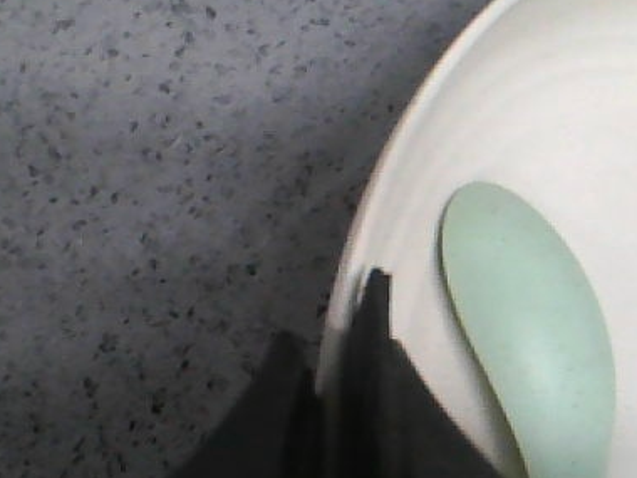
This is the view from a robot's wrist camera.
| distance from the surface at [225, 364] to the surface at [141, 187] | 48 mm |
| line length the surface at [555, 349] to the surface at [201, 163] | 98 mm |
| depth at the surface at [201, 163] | 209 mm |
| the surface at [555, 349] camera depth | 193 mm |
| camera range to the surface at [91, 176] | 202 mm |
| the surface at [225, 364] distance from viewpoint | 199 mm |
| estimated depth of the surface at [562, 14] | 196 mm |
